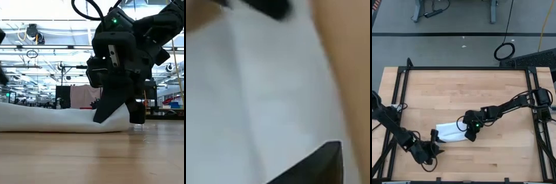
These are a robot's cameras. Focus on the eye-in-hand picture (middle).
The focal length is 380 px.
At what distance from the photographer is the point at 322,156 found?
0.309ft

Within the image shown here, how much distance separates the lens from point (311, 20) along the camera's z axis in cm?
24.6

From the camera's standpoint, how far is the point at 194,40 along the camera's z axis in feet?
0.980

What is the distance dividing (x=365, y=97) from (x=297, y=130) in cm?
4.1

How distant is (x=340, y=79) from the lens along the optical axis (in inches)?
8.35

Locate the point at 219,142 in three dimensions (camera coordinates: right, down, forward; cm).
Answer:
(-3.2, 2.9, 23.7)

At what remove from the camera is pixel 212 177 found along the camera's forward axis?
0.226m

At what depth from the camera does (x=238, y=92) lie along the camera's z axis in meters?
0.249

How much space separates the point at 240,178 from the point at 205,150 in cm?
3.4

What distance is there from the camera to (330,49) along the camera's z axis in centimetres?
22.7

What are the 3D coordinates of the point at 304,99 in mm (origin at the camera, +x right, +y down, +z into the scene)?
(16, 4, 218)

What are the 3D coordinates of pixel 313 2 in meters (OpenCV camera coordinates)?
(0.023, -0.059, 0.254)

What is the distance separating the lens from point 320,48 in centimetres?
23.0

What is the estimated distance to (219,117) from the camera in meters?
0.246

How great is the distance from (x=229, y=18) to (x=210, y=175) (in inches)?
4.60
